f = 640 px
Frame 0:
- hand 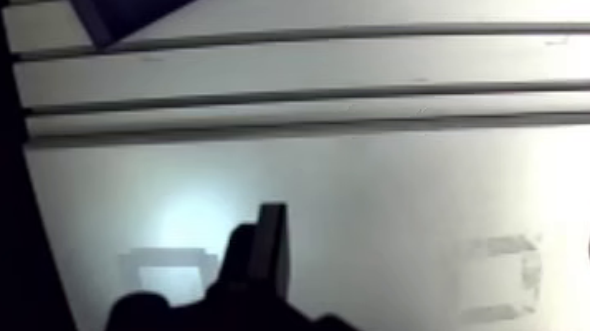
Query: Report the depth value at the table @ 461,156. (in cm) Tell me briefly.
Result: Depth: 51.2 centimetres.
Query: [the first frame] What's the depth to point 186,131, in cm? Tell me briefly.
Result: Its depth is about 52.5 centimetres.
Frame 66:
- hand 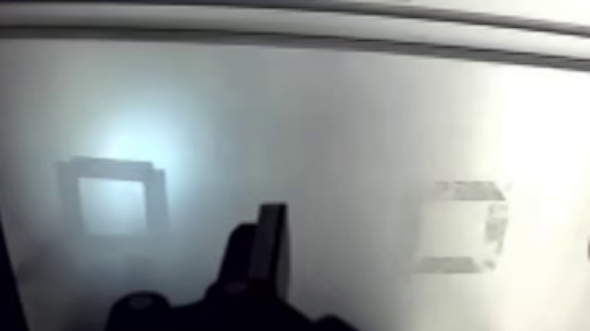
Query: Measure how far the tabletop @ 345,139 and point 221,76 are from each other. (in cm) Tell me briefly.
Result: My estimate is 11.1 centimetres.
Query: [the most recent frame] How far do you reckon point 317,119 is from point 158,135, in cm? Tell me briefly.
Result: I'd say 12.9 centimetres.
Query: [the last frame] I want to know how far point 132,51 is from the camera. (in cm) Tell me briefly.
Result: Roughly 46.7 centimetres from the viewpoint.
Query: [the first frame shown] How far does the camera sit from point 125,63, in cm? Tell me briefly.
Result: Approximately 50.2 centimetres.
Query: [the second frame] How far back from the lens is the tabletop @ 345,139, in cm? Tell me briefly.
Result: 50.4 centimetres from the camera.
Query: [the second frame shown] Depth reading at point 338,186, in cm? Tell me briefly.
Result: Maybe 52.5 centimetres.
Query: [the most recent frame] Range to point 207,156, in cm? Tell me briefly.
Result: About 51.1 centimetres.
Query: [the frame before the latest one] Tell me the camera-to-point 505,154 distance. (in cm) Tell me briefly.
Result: Around 51.0 centimetres.
